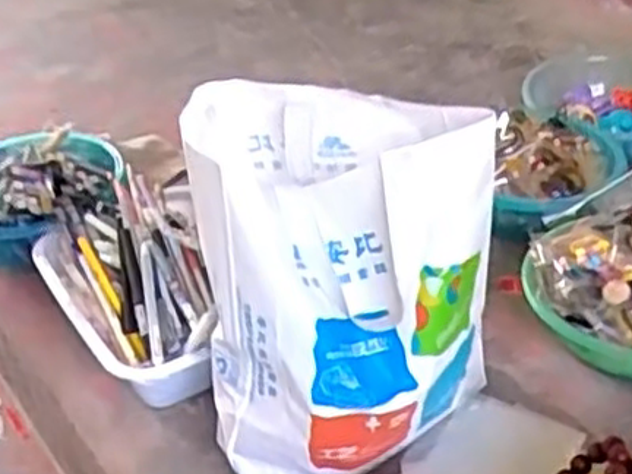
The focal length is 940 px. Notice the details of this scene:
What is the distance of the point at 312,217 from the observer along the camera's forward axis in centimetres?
76.7

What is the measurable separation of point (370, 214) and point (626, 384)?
1.171 ft

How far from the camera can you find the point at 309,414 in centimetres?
75.7

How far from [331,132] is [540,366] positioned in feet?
1.155

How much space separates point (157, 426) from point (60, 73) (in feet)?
3.107

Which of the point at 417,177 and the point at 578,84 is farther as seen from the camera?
the point at 578,84

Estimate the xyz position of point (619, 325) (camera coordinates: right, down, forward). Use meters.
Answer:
(0.285, 0.083, 0.865)

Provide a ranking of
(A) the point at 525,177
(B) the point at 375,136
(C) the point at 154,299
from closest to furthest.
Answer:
(B) the point at 375,136 < (C) the point at 154,299 < (A) the point at 525,177

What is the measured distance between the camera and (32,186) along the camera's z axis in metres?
1.131

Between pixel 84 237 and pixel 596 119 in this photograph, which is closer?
pixel 84 237

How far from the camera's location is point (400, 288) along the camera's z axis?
0.735 metres

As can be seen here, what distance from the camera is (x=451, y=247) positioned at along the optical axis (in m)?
0.726

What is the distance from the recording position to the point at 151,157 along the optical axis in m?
1.387

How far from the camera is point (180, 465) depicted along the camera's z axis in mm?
895

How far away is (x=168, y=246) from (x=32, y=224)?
0.224 m

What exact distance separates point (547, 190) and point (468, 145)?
1.351 feet

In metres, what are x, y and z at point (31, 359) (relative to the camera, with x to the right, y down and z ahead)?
(-0.306, 0.132, 1.036)

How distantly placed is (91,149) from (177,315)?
17.75 inches

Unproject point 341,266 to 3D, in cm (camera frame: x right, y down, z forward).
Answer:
(2.1, 2.5, 77.3)

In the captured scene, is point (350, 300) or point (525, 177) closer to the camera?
point (350, 300)

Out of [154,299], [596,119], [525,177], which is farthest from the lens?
[596,119]

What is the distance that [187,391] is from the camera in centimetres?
92.3

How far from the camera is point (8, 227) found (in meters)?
1.129
